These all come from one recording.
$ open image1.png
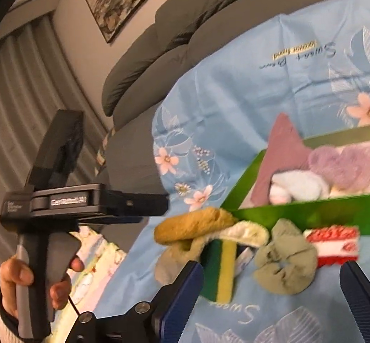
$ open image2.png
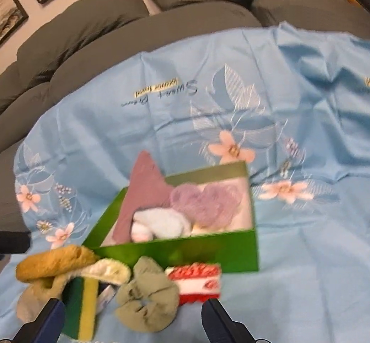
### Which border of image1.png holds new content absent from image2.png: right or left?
left

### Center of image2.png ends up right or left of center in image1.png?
right

